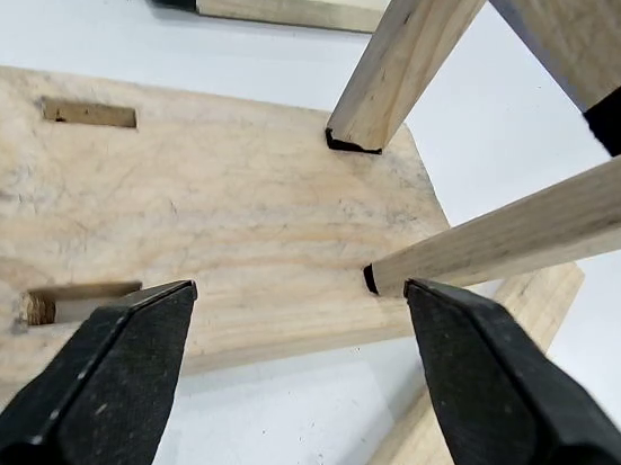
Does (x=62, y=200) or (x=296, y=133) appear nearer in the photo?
(x=62, y=200)

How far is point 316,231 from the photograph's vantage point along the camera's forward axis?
16.4 centimetres

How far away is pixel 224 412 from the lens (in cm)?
13.4

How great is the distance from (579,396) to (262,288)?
107 millimetres

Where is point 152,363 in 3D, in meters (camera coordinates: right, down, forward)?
(-0.035, 0.029, 0.072)

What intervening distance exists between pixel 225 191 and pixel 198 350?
7.2cm

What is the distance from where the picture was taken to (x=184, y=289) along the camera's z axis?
0.092m

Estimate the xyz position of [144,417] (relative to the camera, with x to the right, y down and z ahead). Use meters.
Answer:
(-0.034, 0.038, 0.067)

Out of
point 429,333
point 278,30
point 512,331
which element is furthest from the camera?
point 278,30

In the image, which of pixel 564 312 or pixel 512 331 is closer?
pixel 512 331

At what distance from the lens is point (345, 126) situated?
0.197 m

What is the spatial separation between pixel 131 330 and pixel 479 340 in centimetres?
6.6

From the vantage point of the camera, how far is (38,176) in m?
0.131

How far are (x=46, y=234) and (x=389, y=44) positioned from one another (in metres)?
0.165

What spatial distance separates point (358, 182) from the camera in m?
0.193

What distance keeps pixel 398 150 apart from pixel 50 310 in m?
0.195

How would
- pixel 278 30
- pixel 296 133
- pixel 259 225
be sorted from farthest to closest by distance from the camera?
pixel 278 30
pixel 296 133
pixel 259 225

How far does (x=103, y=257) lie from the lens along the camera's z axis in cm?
12.3

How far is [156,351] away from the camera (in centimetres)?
7.4

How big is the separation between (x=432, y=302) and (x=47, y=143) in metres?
0.156

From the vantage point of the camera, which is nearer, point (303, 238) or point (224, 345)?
point (224, 345)

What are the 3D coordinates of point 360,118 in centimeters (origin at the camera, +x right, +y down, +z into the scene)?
(2.7, -6.1, 19.4)

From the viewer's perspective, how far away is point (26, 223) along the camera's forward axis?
120 millimetres
